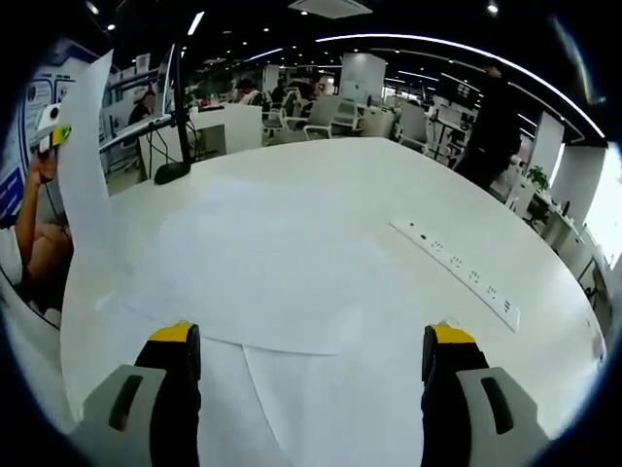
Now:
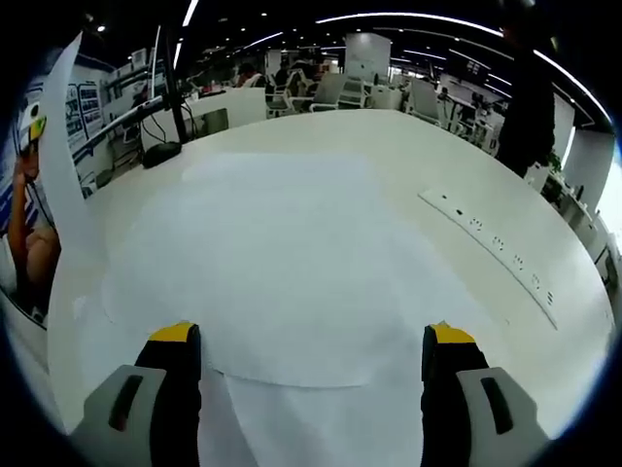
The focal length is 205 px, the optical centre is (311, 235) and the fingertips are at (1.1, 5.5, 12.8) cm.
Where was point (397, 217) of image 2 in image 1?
[369, 241]
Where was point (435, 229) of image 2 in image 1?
[399, 251]
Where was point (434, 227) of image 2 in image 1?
[398, 249]
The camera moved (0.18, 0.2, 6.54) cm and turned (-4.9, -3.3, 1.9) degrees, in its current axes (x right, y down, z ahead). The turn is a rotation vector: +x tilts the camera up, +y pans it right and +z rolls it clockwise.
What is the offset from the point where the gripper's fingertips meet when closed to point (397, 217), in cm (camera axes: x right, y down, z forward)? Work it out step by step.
Same point in image 1: (369, 241)
Lens distortion: too large to triangulate
Depth by eye ~ 20.5 cm
Right of the camera ~ 9.2 cm
Down from the camera ~ -2.0 cm
From the fingertips = (right, down, depth) - fingertips = (9.2, -2.0, 20.5) - (1.1, 5.5, 12.8) = (8.1, -7.5, 7.7) cm
Between the fingers? no
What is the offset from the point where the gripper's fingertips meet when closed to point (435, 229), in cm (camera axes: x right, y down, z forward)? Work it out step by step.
Same point in image 1: (399, 251)
Lens distortion: too large to triangulate
Depth by eye ~ 19.4 cm
Right of the camera ~ 13.6 cm
Down from the camera ~ -0.7 cm
From the fingertips = (right, down, depth) - fingertips = (13.6, -0.7, 19.4) - (1.1, 5.5, 12.8) = (12.5, -6.2, 6.6) cm
Between the fingers? no
